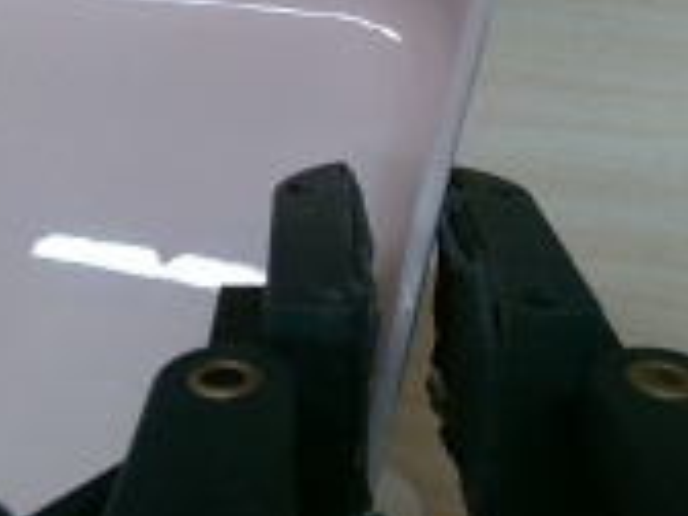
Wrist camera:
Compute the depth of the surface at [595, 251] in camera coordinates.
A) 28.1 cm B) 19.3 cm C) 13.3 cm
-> B) 19.3 cm
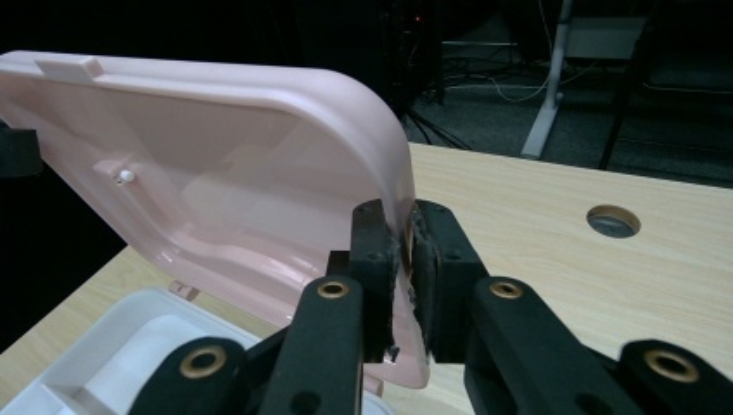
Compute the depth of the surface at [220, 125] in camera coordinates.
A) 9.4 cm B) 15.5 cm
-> B) 15.5 cm
